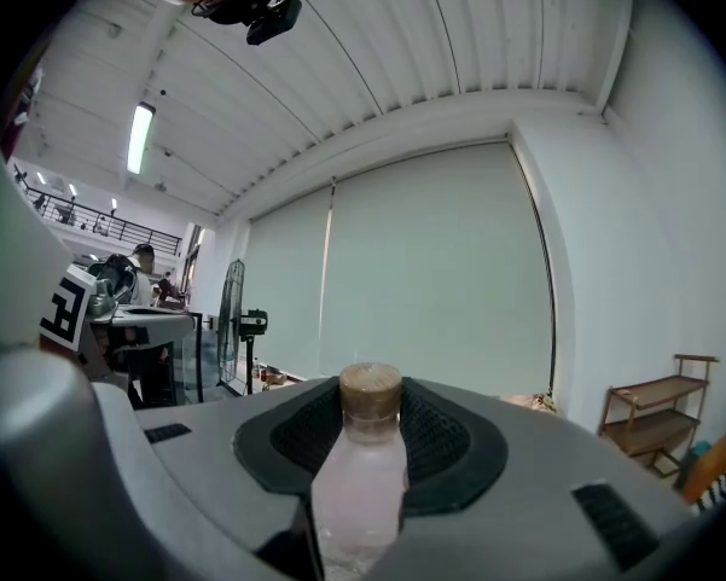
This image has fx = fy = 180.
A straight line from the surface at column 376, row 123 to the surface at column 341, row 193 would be 0.79 metres long.
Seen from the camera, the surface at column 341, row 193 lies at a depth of 1.80 metres.
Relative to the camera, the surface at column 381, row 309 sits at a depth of 1.39 metres.
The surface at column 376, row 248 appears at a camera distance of 1.49 metres.
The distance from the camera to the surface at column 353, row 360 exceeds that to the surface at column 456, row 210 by 0.22 metres.
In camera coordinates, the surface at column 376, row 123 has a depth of 1.37 metres.
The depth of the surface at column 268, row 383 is 1.66 metres.
